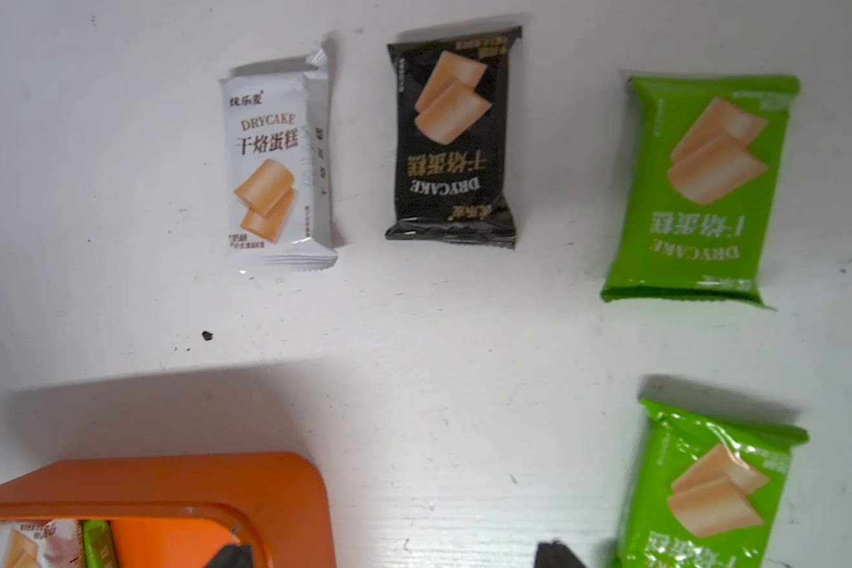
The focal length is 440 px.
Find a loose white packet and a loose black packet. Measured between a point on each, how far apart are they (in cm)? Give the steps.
Loose white packet: pixel (281, 170), depth ≈ 19.0 cm
Loose black packet: pixel (452, 140), depth ≈ 17.1 cm
Difference across the image ≈ 7.2 cm
Depth difference = 19.0 - 17.1 = 1.9 cm
Distance = √(difference across the image² + depth difference²) = √(7.2² + 1.9²) = 7.4 cm
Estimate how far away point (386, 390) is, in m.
0.20
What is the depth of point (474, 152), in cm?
17.0
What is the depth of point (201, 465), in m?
0.21
